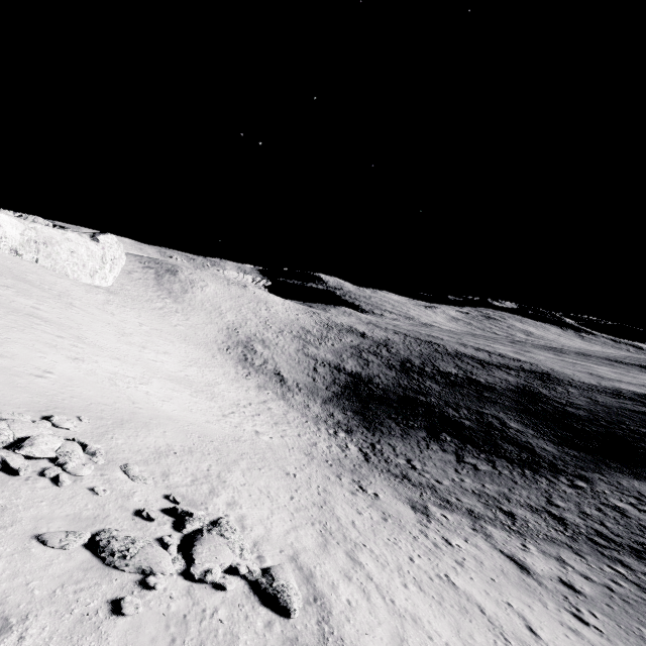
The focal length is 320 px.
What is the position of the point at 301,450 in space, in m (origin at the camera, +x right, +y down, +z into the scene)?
(-1.92, 11.32, 28.62)

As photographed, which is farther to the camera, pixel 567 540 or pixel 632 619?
pixel 567 540

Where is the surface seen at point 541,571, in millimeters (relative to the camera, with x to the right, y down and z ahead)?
(10962, 12481, 16203)

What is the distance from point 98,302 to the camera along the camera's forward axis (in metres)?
40.4

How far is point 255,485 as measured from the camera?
17.5 meters

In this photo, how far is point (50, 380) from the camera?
54.5 ft

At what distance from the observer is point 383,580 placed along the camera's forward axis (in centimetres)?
1220

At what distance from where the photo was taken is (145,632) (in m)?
6.75

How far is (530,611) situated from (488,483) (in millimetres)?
16887

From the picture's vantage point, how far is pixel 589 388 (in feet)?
208

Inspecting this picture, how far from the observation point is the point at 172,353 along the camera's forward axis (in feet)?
130

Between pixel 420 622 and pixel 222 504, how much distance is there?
835 cm

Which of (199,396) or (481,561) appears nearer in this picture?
(481,561)

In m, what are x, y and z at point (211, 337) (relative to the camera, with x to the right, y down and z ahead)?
(-18.95, 2.49, 54.88)

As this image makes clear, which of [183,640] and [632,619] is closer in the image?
[183,640]

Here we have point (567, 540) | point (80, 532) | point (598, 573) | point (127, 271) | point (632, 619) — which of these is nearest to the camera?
point (80, 532)

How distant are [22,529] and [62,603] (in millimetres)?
2574

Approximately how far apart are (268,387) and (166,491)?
34751mm

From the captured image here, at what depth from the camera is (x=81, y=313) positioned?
103ft

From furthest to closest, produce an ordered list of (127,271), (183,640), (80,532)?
(127,271)
(80,532)
(183,640)

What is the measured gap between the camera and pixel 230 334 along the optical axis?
59312mm

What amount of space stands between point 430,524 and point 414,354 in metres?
59.6

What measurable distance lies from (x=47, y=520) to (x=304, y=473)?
1657cm
